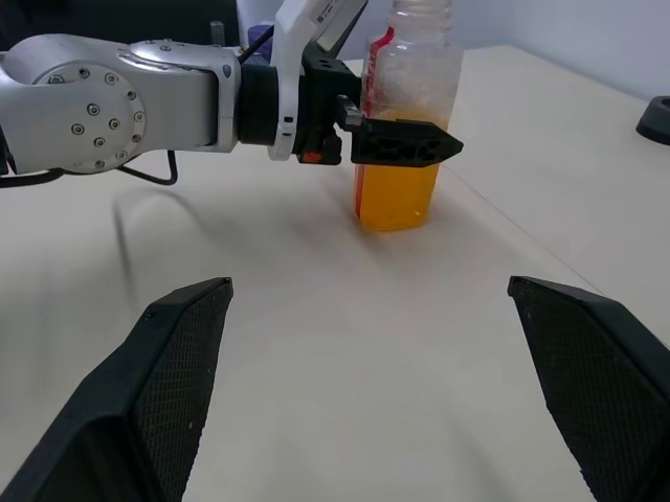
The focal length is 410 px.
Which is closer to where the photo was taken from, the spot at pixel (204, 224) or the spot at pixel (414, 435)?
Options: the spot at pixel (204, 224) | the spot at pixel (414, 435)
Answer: the spot at pixel (414, 435)
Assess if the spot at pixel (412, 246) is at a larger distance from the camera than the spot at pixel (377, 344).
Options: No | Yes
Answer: Yes
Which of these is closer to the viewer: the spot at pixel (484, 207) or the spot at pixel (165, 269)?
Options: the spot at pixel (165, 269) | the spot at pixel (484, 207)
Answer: the spot at pixel (165, 269)
